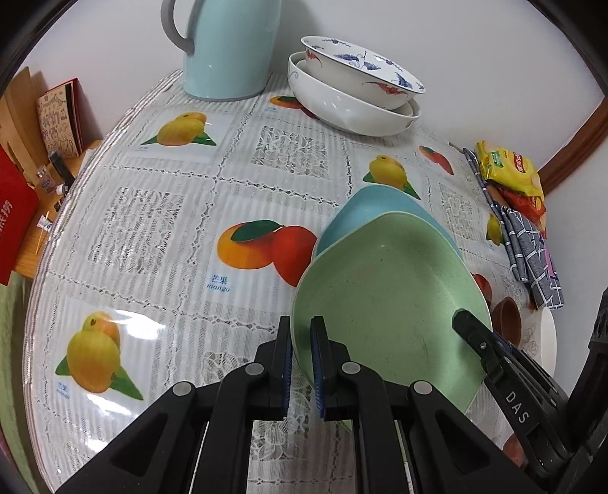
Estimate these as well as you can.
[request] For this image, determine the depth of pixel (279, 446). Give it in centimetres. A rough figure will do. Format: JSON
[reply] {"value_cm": 13}
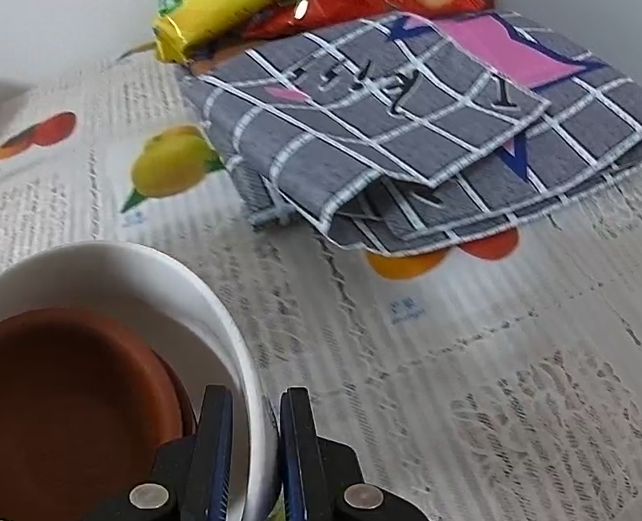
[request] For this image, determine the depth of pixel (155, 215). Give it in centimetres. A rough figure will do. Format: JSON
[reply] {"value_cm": 28}
